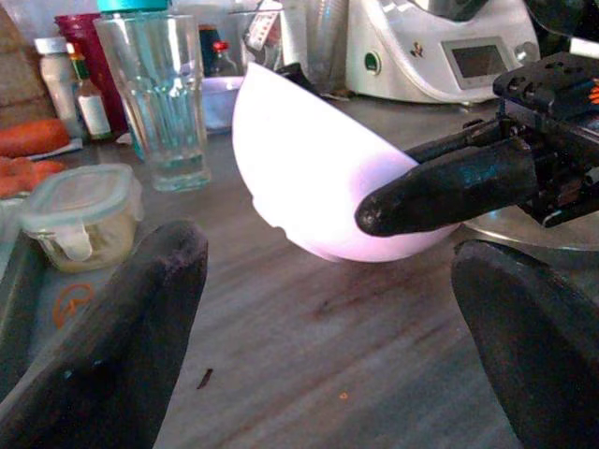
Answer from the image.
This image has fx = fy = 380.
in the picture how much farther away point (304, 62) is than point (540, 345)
~60.1 centimetres.

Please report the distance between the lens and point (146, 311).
~6.4 centimetres.

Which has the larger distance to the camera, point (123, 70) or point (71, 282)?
Point (123, 70).

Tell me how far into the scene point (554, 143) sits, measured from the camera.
~13.7 centimetres.

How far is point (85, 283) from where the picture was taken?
~23.1 centimetres.

